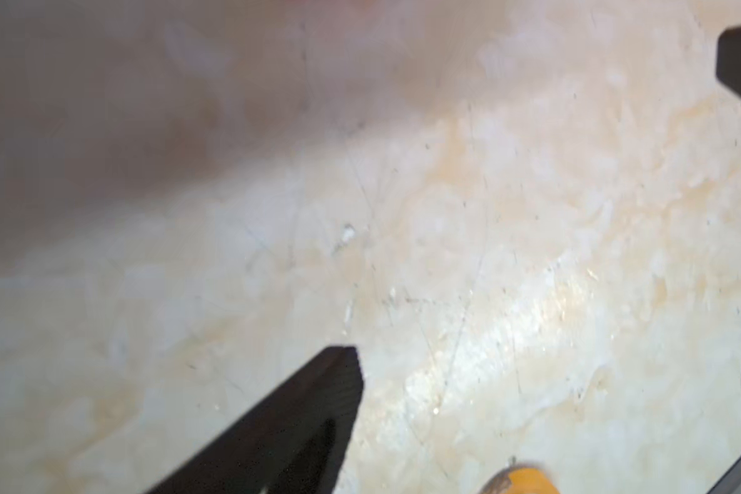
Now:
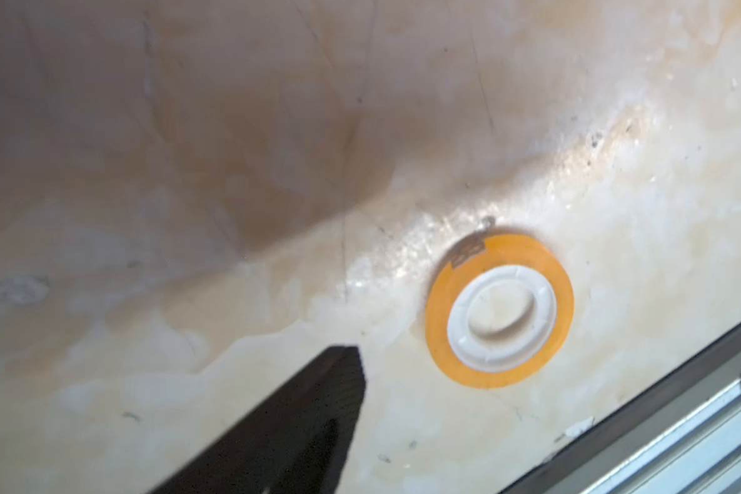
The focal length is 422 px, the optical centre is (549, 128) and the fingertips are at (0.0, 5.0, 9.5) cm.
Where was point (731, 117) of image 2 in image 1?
[660, 367]
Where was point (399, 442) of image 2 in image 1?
out of view
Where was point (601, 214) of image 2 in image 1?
[582, 447]
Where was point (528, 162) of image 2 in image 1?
[539, 413]
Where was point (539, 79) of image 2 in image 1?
[549, 356]
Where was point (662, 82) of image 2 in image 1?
[619, 350]
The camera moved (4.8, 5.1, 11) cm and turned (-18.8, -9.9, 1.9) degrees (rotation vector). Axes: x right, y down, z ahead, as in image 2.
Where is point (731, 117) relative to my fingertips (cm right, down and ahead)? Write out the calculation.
Same point in image 1: (660, 367)
Lens distortion: small, but non-square pixels can throw off triangulation
Depth by eye ≈ 17.0 cm
Right of the camera = (x − centre x) × depth / focal length = (731 − 549) × 17.0 / 422 = 7.3 cm
Down from the camera = (y − centre y) × depth / focal length = (117 − 128) × 17.0 / 422 = -0.4 cm
From the fingertips = (right, down, depth) − fingertips = (7.3, -0.4, 17.0) − (0.0, 5.0, 9.5) = (7.3, -5.4, 7.5) cm
Between the fingers? no
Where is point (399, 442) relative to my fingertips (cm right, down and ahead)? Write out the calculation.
Same point in image 1: out of view, so can't triangulate
Depth by eye ≈ 15.7 cm
Right of the camera ≈ -5.6 cm
Down from the camera ≈ 11.0 cm
From the fingertips = (right, down, depth) − fingertips = (-5.6, 11.0, 15.7) − (0.0, 5.0, 9.5) = (-5.6, 6.0, 6.2) cm
Between the fingers? no
